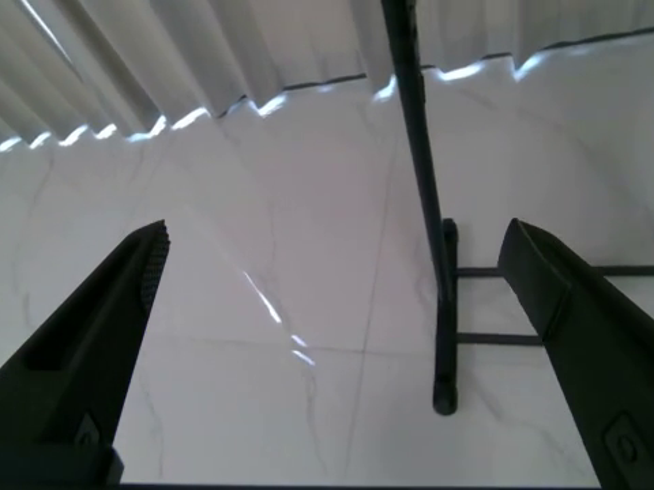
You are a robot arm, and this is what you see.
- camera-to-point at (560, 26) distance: 45.2 inches
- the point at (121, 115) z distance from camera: 56.2 inches
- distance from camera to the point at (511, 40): 46.2 inches
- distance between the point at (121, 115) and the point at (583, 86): 52.8 inches
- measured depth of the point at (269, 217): 44.2 inches
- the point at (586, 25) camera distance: 44.8 inches
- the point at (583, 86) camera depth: 43.2 inches
